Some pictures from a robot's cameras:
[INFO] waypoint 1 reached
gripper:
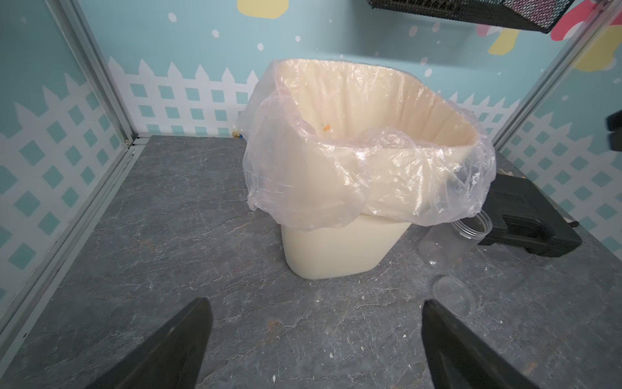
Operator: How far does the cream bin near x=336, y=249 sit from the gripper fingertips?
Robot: ~19.7 cm
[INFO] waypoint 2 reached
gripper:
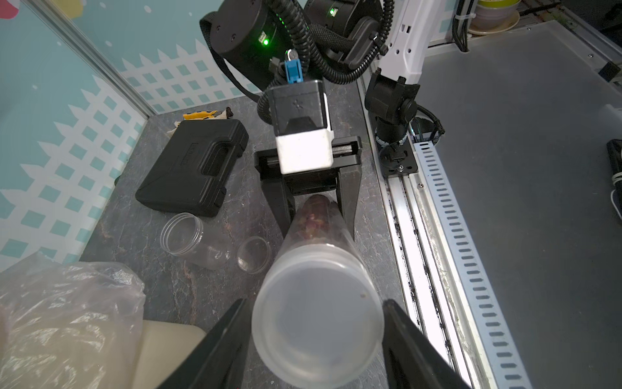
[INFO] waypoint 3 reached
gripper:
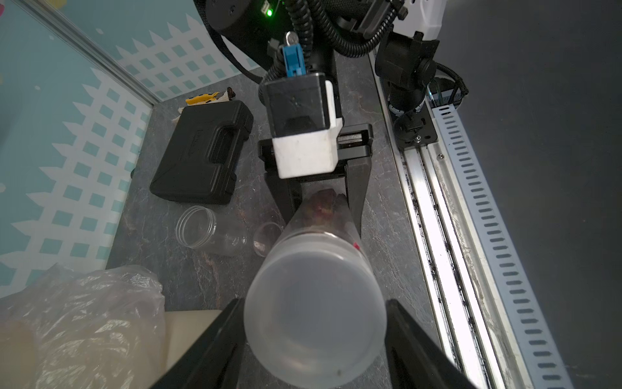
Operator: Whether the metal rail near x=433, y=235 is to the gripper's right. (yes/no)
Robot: yes
